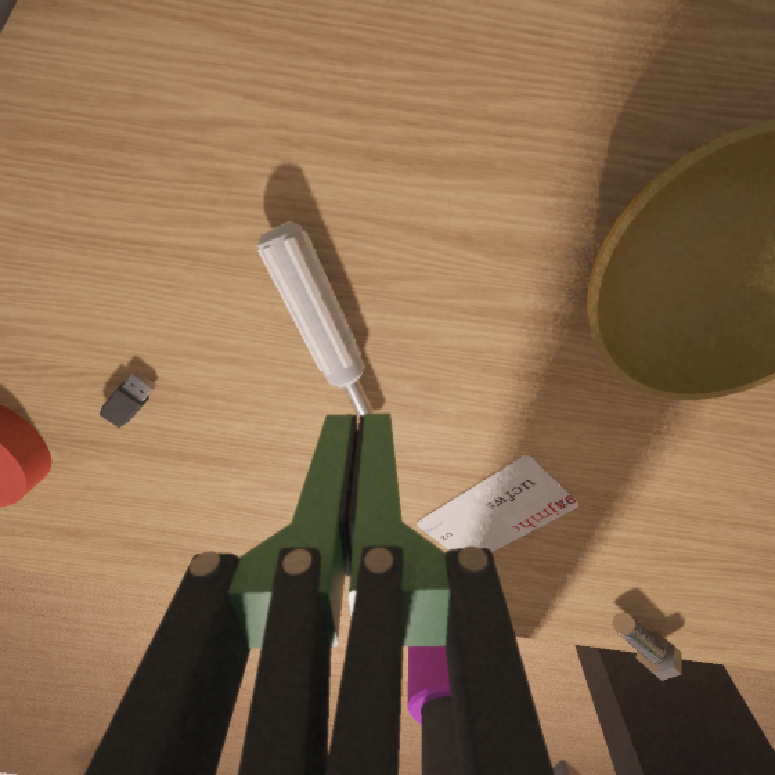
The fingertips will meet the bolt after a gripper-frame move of 0.191 m to the right, 0.234 m down and 0.062 m forward.
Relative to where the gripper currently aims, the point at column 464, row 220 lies 0.039 m to the right and 0.042 m up.
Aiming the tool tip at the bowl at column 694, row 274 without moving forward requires 0.135 m to the right and 0.022 m up.
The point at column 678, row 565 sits 0.273 m from the gripper's fingertips.
